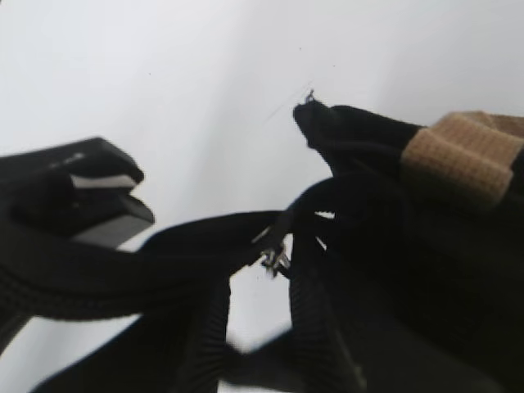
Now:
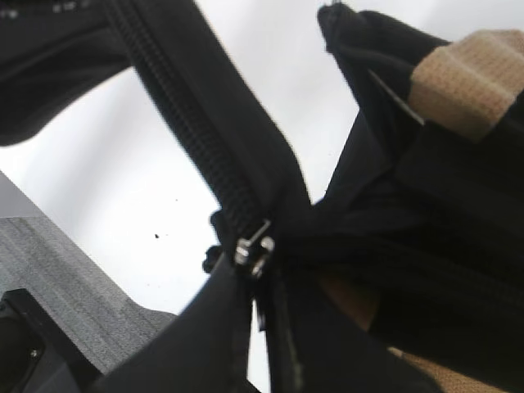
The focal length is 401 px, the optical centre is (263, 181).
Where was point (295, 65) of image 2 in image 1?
[242, 172]
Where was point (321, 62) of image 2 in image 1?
[268, 164]
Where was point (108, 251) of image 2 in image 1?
out of view
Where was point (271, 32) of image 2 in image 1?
[211, 146]
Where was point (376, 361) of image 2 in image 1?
on the gripper
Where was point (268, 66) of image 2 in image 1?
[215, 179]
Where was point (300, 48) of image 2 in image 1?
[244, 155]
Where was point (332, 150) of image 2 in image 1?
hidden
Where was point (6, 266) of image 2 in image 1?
out of view
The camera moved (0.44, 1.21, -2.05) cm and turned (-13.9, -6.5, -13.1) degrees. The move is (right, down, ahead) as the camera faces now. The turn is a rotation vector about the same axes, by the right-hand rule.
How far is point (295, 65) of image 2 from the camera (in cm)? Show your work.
Same point in image 1: (242, 172)
Lens distortion: small
Without the rotation = (242, 172) rotated by (13.9, 6.5, 13.1) degrees = (302, 73)
Shift in y = 73 - 65 = 8 px, too small to triangulate
Estimated depth ≈ 32.7 cm
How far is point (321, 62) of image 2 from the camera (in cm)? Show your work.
Same point in image 1: (268, 164)
Lens distortion: small
Without the rotation = (268, 164) rotated by (13.9, 6.5, 13.1) degrees = (330, 71)
Shift in x = 330 - 321 = 9 px, too small to triangulate
Estimated depth ≈ 31.7 cm
